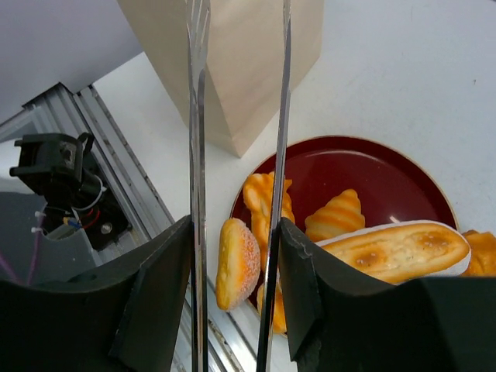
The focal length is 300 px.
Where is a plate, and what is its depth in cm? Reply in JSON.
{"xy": [324, 166], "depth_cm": 47.6}
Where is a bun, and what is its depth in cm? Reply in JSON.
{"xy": [238, 271], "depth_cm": 35.3}
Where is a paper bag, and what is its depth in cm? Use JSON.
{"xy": [246, 39], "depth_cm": 34.3}
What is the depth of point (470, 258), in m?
0.312
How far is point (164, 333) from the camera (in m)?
0.100
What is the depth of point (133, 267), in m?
0.085
